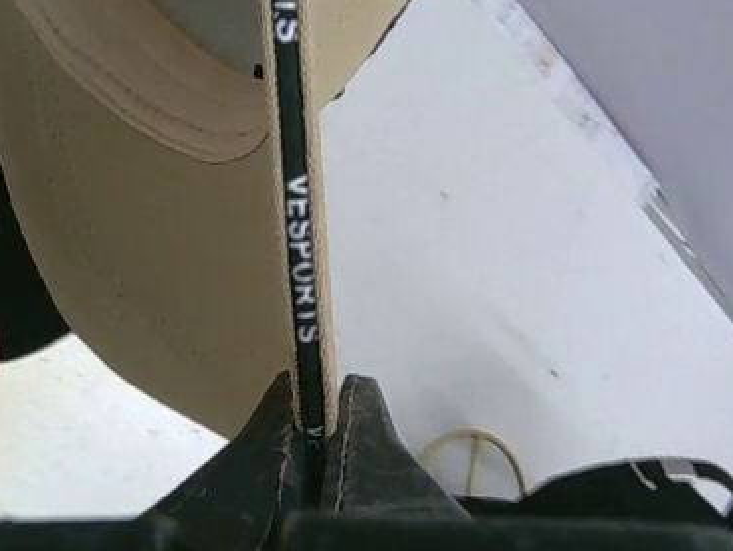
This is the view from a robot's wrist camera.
Measured from the camera, the plain tan hat at pixel (139,119) is 17 cm away.
Looking through the camera, the spot at (171,72) is about 16 cm away.
Judging by eye, the spot at (508,379) is 71 cm from the camera.
Of the spot at (656,258) and the spot at (135,111), the one in front from the camera's view is the spot at (135,111).
In camera coordinates, the spot at (409,488) has a depth of 9 cm.
Judging by eye, the spot at (438,219) is 68 cm from the camera.
